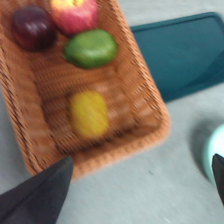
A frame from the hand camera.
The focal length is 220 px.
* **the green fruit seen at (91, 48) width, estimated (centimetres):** 5.5
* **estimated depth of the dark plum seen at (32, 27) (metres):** 0.306
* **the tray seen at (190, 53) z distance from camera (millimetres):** 450
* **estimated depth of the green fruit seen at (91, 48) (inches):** 12.9
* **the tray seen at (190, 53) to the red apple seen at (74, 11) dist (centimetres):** 23.6
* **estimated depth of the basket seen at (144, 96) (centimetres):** 33.9
